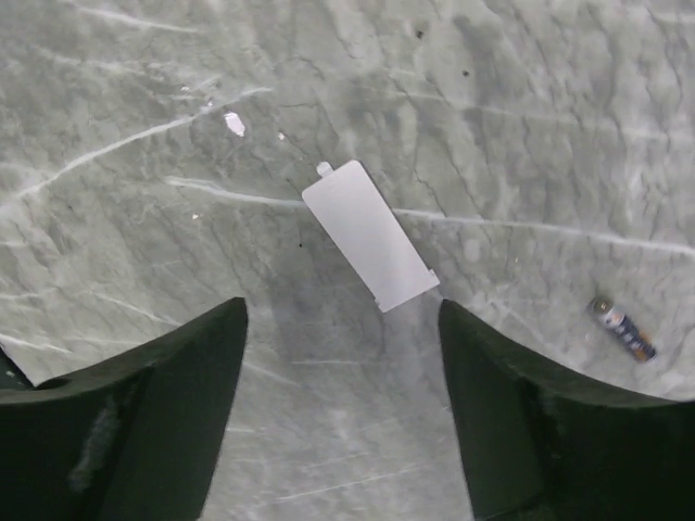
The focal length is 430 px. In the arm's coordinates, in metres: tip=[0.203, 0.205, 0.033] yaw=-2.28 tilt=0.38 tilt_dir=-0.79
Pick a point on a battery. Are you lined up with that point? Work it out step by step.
Battery: pixel (611, 317)
Where the gripper would land: (340, 275)
Offset right in the image ≈ 0.112 m
Offset up in the image ≈ -0.018 m
Image right, in the arm's axes = (cos(yaw), sin(yaw)) = (cos(-2.28), sin(-2.28)) = (-0.651, -0.759)
Image up, in the arm's axes = (-sin(yaw), cos(yaw)) = (0.759, -0.651)
Move = offset right * image right + offset up * image up = 0.112 * (-0.651, -0.759) + (-0.018) * (0.759, -0.651) = (-0.087, -0.073) m
Goal = tip + move = (0.203, 0.205) + (-0.087, -0.073) = (0.116, 0.132) m
Length of the move = sqrt((-0.087)^2 + (-0.073)^2) = 0.114 m
Lined up (within 0.02 m)? 0.114 >= 0.02, so no
